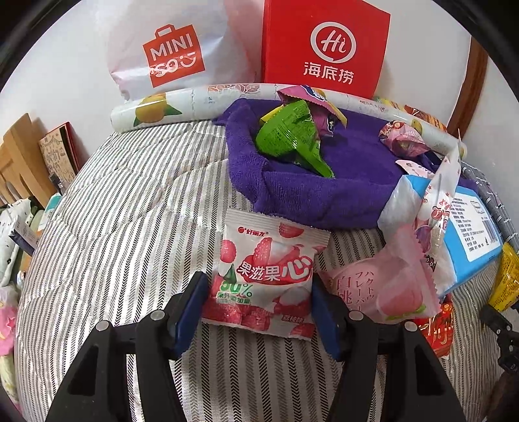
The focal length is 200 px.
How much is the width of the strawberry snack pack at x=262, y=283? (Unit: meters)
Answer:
0.051
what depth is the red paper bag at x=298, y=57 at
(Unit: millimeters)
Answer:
241
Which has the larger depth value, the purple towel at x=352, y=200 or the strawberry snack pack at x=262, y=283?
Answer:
purple towel
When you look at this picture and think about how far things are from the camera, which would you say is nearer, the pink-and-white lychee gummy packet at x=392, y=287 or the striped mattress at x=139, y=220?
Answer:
pink-and-white lychee gummy packet
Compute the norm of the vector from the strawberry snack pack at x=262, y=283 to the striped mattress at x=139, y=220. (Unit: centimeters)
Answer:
12.0
